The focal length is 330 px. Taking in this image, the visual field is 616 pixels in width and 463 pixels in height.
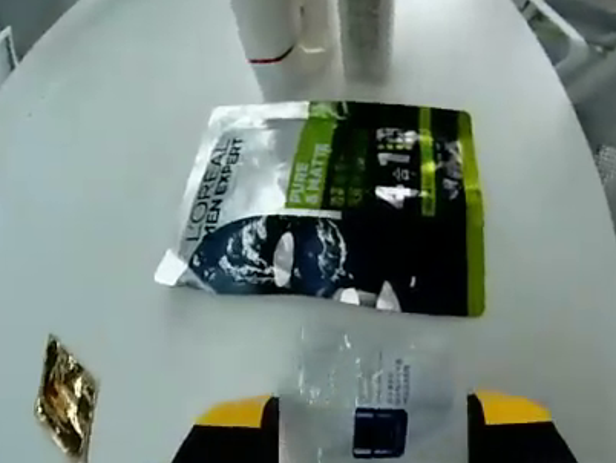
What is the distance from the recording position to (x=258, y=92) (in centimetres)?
20.4

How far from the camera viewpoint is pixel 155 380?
0.137m

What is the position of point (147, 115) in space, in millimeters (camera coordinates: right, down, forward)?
(-127, -90, 220)

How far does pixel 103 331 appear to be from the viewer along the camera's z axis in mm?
153

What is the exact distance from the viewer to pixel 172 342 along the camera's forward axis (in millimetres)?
144

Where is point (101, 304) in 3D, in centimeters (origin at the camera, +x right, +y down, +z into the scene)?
(-12.4, 3.9, 16.0)

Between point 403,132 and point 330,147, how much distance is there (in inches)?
1.62

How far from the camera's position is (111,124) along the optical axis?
0.229m

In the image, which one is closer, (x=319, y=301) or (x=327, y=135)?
(x=319, y=301)

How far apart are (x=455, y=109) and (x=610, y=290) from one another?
139 millimetres

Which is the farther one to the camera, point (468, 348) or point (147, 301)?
point (147, 301)

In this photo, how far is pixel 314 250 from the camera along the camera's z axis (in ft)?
0.480

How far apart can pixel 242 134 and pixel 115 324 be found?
5.18 inches

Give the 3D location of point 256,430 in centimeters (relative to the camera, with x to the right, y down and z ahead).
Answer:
(-1.7, 5.7, 8.2)

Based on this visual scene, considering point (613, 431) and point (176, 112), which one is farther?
point (176, 112)

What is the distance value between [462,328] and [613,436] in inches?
4.38

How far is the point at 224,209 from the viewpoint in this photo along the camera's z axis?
0.164 m

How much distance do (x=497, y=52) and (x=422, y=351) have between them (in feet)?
0.746

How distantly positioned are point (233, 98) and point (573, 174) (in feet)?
0.732

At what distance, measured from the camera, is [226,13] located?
0.277 meters

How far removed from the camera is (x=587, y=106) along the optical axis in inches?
6.26
